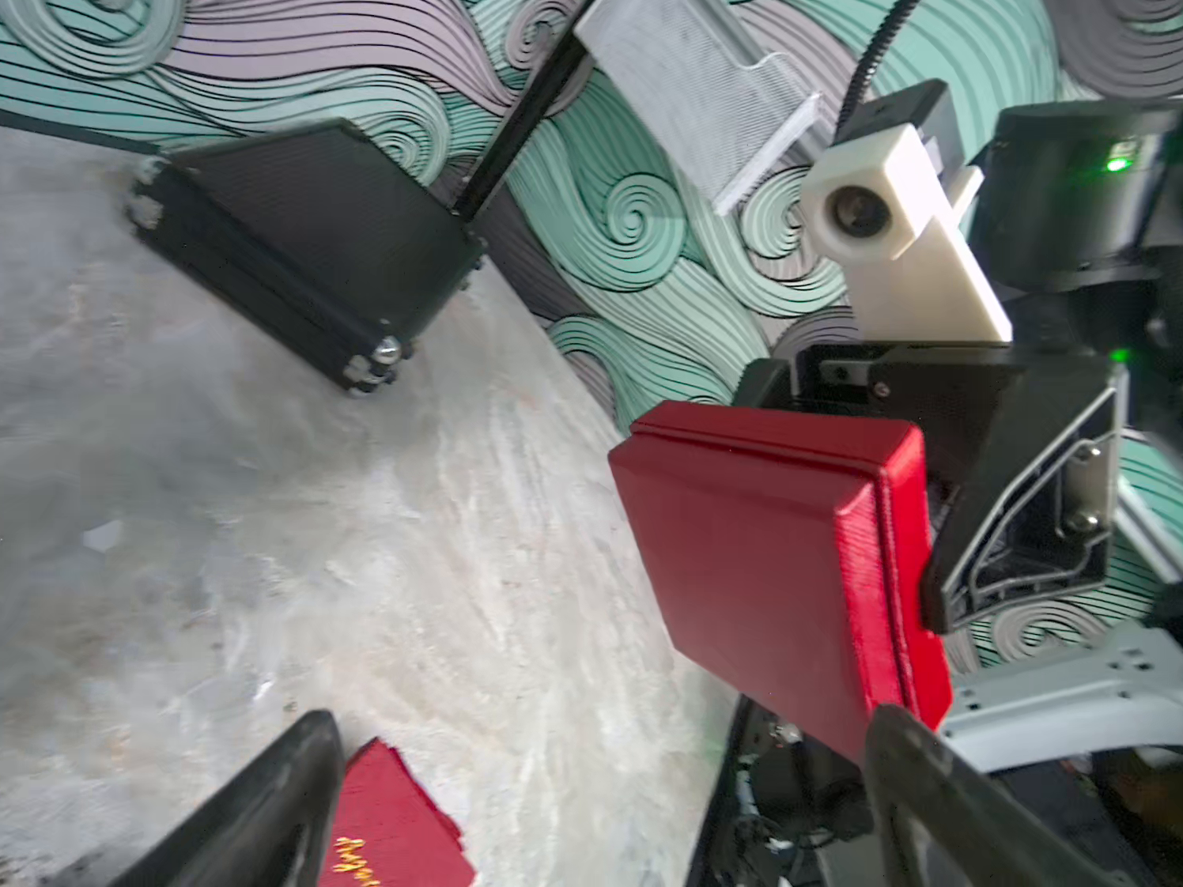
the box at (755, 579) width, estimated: 0.09 m.
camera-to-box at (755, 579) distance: 0.15 m.
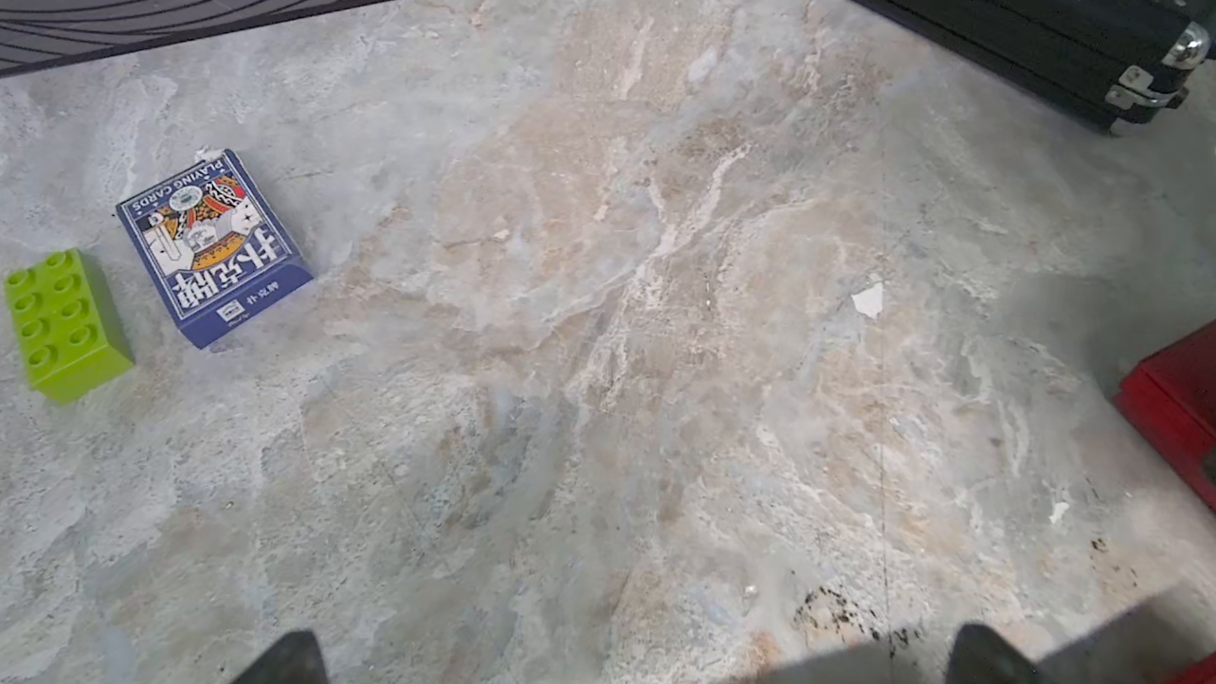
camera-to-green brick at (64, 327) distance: 0.29 m.
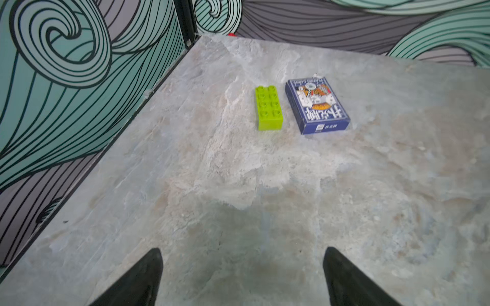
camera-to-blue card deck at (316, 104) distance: 0.24 m.
